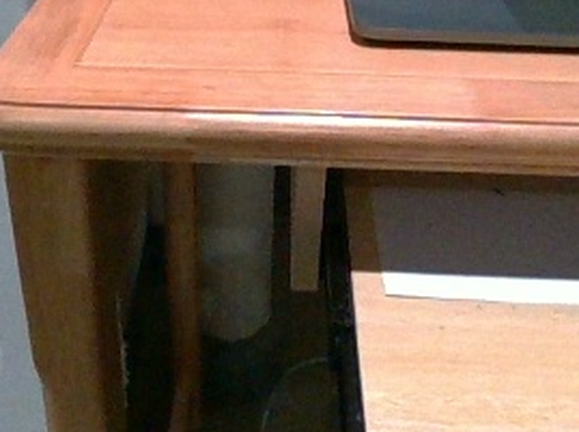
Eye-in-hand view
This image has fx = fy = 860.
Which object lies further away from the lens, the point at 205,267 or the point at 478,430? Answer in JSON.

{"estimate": "point at 205,267"}

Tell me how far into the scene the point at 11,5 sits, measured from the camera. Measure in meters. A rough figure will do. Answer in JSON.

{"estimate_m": 0.63}

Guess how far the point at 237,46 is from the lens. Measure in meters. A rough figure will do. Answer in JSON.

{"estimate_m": 0.42}

